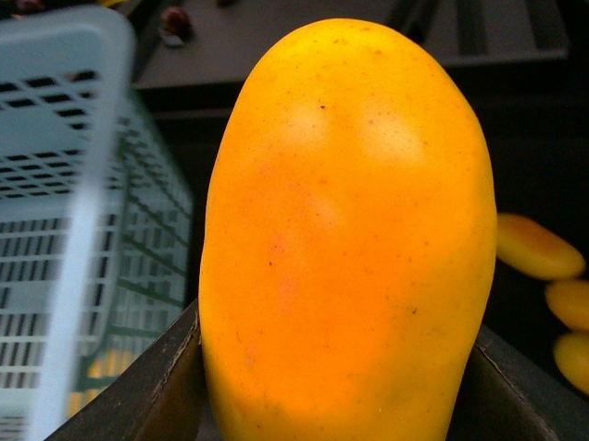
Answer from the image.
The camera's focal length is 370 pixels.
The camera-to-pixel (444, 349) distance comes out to 0.067 m.
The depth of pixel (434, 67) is 0.071 m.
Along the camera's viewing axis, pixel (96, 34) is 0.225 m out.
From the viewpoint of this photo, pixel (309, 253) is 0.063 m away.
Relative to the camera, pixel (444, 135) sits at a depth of 0.065 m.
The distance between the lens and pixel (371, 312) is 0.062 m.
